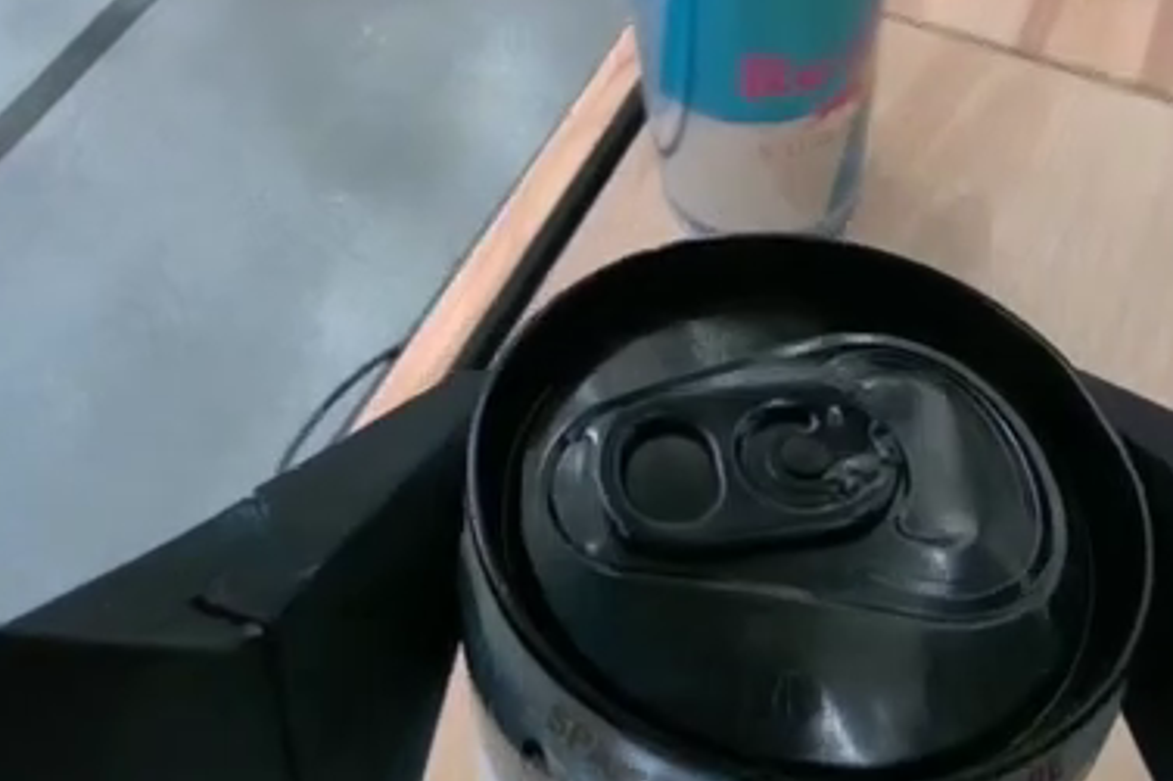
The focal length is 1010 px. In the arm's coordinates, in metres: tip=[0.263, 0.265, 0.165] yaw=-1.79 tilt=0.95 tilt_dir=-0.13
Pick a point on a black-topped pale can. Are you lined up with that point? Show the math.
Black-topped pale can: at (801, 499)
Where the gripper would land if lowered straight down: (772, 418)
Gap right in the picture ≈ 0.003 m
Gap up in the picture ≈ -0.017 m
Picture right, in the arm's axes = (cos(yaw), sin(yaw)) = (cos(-1.79), sin(-1.79)) = (-0.217, -0.976)
Picture up, in the arm's axes = (-sin(yaw), cos(yaw)) = (0.976, -0.217)
Move = gap right × picture right + gap up × picture up = 0.003 × (-0.217, -0.976) + (-0.017) × (0.976, -0.217) = (-0.017, 0.001) m
Goal = tip + move = (0.263, 0.265) + (-0.017, 0.001) = (0.246, 0.266) m
Length of the move = √((-0.017)² + 0.001²) = 0.017 m
Lined up (within 0.02 m)? 0.017 < 0.02, so yes
